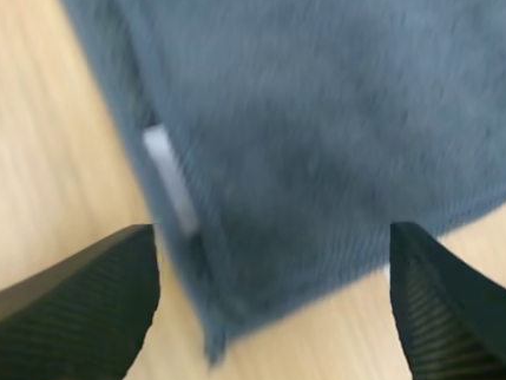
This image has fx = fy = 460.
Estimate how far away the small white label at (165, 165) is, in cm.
13.4
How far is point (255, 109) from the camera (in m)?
0.140
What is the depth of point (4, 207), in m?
0.121
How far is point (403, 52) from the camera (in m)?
0.159
